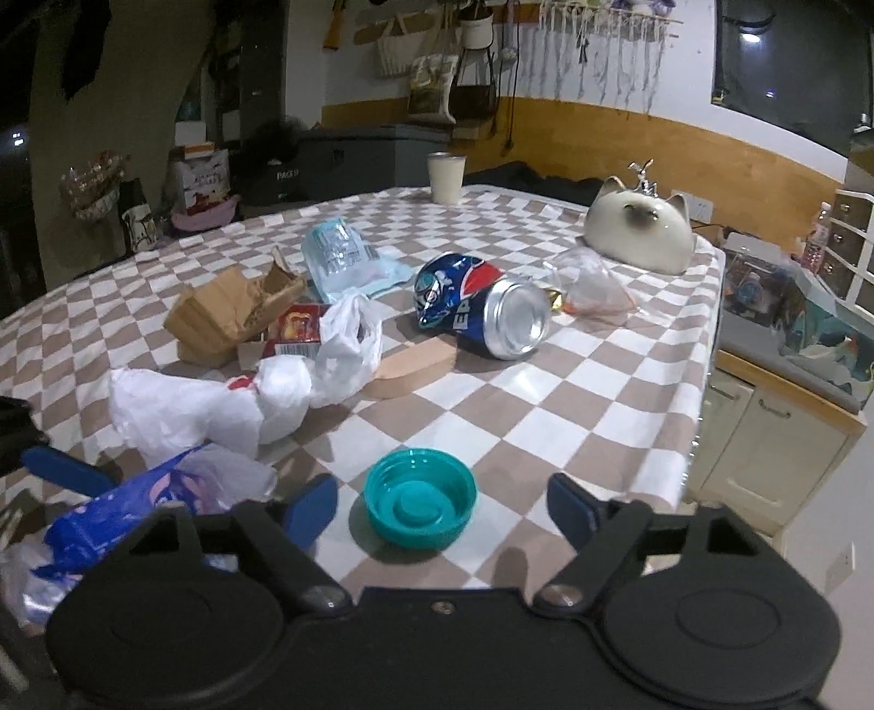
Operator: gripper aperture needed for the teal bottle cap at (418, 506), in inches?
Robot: approximately 1.9 in
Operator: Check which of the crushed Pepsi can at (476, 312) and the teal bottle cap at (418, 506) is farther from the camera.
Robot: the crushed Pepsi can
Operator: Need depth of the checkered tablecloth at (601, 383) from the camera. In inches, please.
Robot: approximately 10.8 in
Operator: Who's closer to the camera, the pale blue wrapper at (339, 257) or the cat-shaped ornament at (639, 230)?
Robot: the pale blue wrapper
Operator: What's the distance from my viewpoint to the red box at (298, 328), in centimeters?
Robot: approximately 26.6 cm
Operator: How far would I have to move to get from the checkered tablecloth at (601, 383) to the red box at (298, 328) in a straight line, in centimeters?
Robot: approximately 21.5 cm
